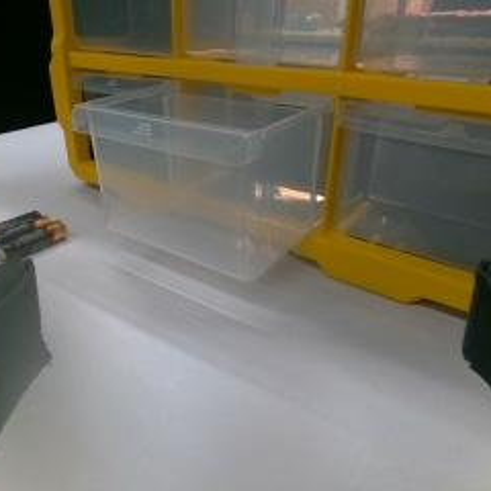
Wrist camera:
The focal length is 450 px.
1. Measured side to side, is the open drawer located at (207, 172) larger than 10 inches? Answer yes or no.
No.
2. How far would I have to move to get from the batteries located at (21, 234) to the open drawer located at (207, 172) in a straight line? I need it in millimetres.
162 millimetres.
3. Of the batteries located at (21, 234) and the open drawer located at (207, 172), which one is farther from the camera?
The batteries.
